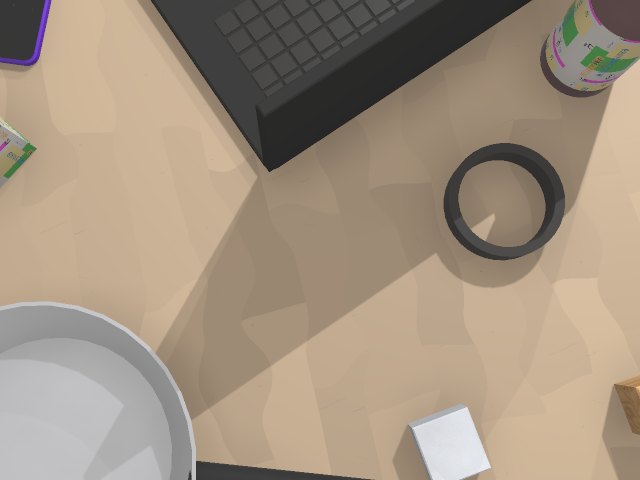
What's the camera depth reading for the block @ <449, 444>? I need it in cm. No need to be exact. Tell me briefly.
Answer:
The distance between the lens and the block @ <449, 444> is 50 centimeters.
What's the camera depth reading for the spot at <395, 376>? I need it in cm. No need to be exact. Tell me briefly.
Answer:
The distance between the lens and the spot at <395, 376> is 53 centimeters.
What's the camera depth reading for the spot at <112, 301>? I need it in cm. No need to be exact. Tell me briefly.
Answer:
The distance between the lens and the spot at <112, 301> is 54 centimeters.
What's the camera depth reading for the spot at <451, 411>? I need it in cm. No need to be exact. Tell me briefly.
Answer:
The distance between the lens and the spot at <451, 411> is 51 centimeters.
